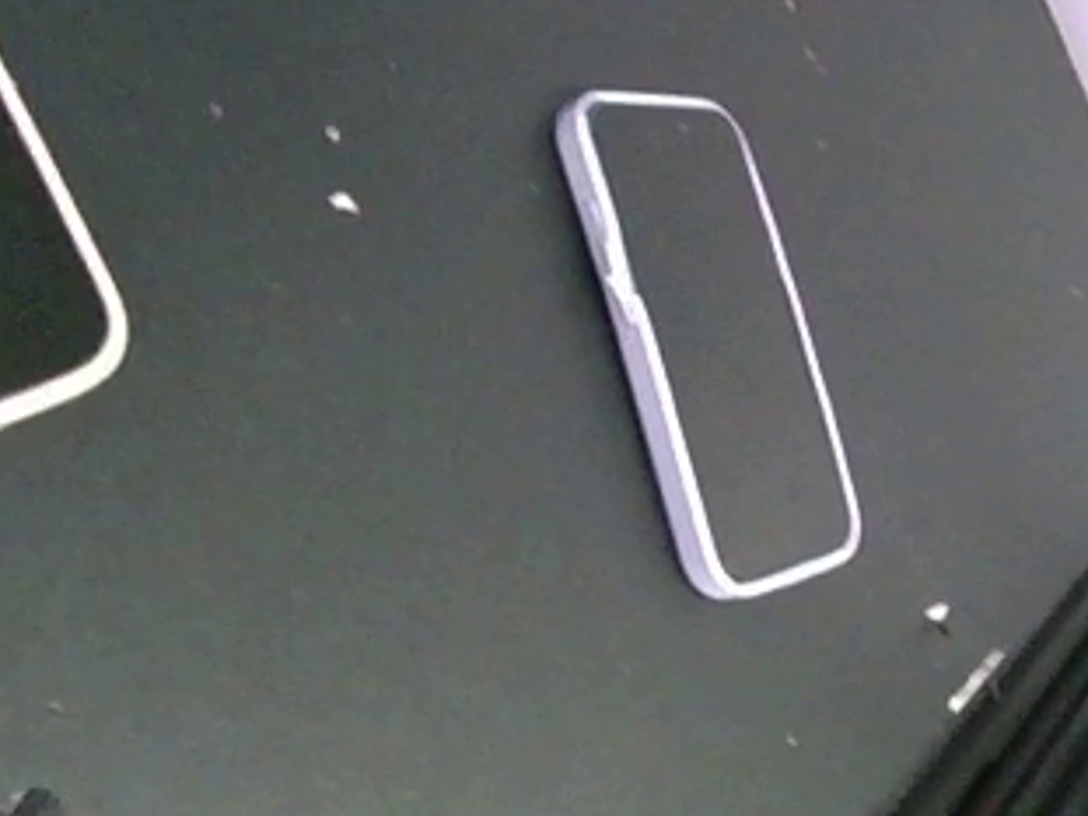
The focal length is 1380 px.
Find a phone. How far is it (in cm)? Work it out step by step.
Position in the image: (669, 197)
Edge pixels: (641, 95), (786, 585)
Size in the image = sqrt((786 - 641)**2 + (585 - 95)**2) = 511 px
Real size ~ 15.2 cm
Distance from the camera = focal length * real size / size in the image = 1380 * 15.2 / 511 = 41.0 cm
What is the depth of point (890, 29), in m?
0.575
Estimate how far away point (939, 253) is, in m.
0.553
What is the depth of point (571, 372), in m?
0.376
